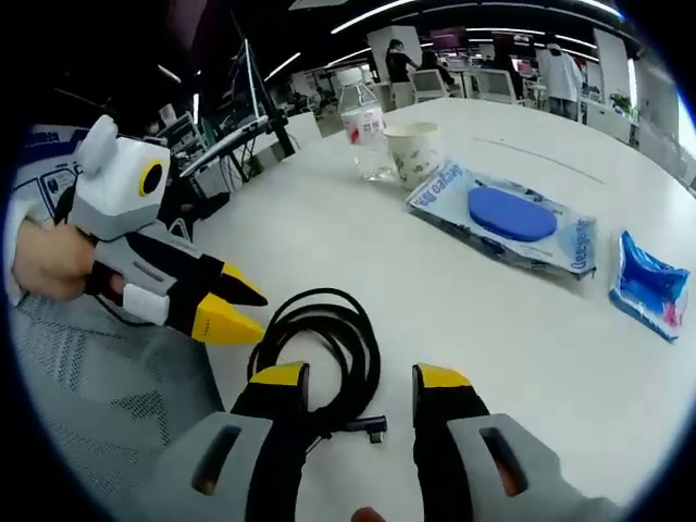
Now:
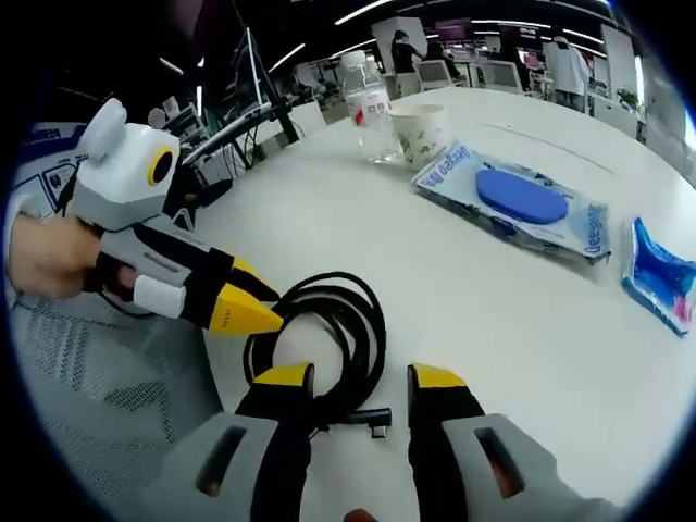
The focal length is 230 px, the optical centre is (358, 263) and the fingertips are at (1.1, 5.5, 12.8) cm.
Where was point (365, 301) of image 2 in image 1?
[358, 318]
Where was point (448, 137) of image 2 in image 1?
[442, 157]
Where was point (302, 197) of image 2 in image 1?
[299, 214]
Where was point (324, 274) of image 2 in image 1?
[316, 289]
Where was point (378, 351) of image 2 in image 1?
[374, 366]
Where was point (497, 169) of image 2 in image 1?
[489, 186]
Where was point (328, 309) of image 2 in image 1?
[327, 327]
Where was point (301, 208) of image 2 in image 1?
[298, 224]
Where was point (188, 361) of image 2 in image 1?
[191, 372]
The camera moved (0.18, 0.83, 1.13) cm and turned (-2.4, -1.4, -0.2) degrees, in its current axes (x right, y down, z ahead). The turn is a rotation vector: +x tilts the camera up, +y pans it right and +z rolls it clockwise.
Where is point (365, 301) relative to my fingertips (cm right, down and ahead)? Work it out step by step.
In image 1: (358, 318)
Lens distortion: small
Corrected for the turn = (358, 318) rotated by (2.4, 1.4, 0.2) degrees = (363, 308)
Parallax in y = 308 − 301 = 7 px, too small to triangulate
Estimated depth ≈ 16.1 cm
Right of the camera = (x − centre x) × depth / focal length = (365 − 358) × 16.1 / 230 = 0.5 cm
Down from the camera = (y − centre y) × depth / focal length = (301 − 263) × 16.1 / 230 = 2.7 cm
From the fingertips = (right, down, depth) − fingertips = (0.5, 2.7, 16.1) − (1.1, 5.5, 12.8) = (-0.6, -2.8, 3.3) cm
Between the fingers? no
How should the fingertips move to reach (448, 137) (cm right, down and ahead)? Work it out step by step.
In image 1: (442, 157)
Lens distortion: too large to triangulate
Estimated depth ≈ 23.8 cm
Right of the camera ≈ 11.2 cm
Down from the camera ≈ -15.7 cm
From the fingertips = (right, down, depth) − fingertips = (11.2, -15.7, 23.8) − (1.1, 5.5, 12.8) = (10.1, -21.2, 11.0) cm
Between the fingers? no
